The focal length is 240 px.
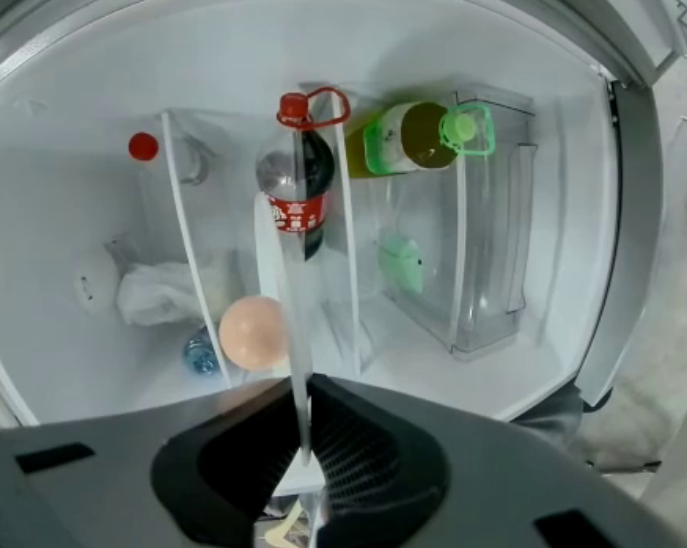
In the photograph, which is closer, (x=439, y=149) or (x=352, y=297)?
(x=439, y=149)

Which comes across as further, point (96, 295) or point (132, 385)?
point (132, 385)

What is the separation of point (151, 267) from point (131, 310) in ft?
0.273

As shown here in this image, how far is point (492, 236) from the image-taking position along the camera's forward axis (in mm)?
346

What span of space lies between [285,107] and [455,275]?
1.178 feet

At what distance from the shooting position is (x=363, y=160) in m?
0.380

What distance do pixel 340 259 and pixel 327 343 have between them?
0.741ft

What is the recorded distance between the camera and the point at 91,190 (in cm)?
25.7

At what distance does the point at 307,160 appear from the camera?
0.865 feet

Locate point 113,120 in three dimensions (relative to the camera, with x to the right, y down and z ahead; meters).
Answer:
(-0.249, -0.173, 0.160)

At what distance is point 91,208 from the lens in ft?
0.854

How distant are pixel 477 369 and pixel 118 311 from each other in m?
0.619

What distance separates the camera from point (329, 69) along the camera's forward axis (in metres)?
0.199

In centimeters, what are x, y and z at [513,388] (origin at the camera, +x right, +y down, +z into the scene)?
(26.0, 17.2, 31.1)

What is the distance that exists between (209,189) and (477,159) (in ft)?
1.699

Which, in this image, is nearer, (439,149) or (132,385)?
(439,149)

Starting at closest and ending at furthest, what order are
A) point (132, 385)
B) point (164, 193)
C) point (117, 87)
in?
point (117, 87) < point (132, 385) < point (164, 193)

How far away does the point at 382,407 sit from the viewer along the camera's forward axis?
0.242 ft

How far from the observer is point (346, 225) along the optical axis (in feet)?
0.974

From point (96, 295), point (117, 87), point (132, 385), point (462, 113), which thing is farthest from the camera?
point (132, 385)

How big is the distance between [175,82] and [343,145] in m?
0.193

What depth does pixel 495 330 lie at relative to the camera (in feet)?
1.254

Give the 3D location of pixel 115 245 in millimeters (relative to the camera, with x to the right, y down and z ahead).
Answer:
(-422, -51, 323)
